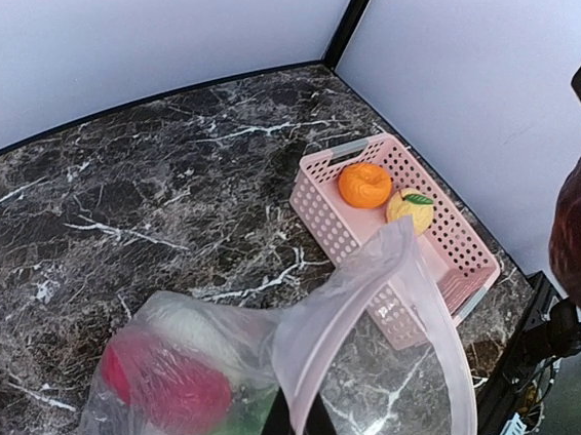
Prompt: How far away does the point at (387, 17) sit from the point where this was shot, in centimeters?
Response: about 69.6 centimeters

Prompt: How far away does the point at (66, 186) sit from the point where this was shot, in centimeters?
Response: about 42.0 centimeters

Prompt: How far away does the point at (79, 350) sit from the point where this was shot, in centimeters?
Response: about 32.1 centimeters

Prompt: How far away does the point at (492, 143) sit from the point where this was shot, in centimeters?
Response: about 64.2 centimeters

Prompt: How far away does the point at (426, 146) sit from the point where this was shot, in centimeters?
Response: about 76.9 centimeters

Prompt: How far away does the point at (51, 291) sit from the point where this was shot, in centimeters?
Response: about 34.3 centimeters

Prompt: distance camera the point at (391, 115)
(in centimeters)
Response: about 80.6 centimeters

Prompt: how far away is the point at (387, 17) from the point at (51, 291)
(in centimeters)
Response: about 82.0 centimeters

